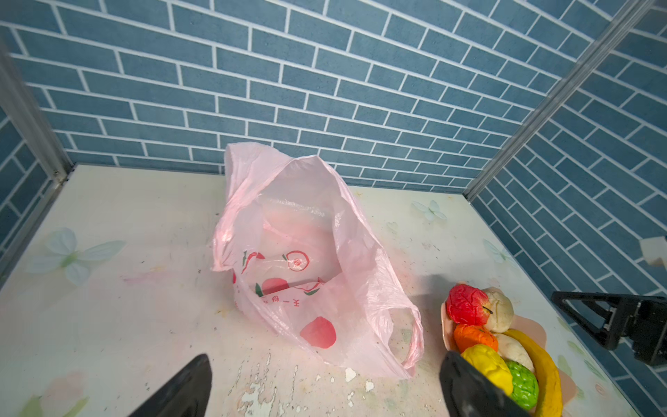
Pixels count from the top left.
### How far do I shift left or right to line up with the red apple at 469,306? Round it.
Close to 26 cm to the right.

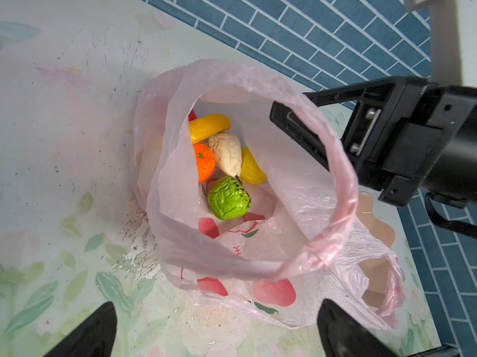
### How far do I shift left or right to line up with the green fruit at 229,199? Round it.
Close to 2 cm to the right.

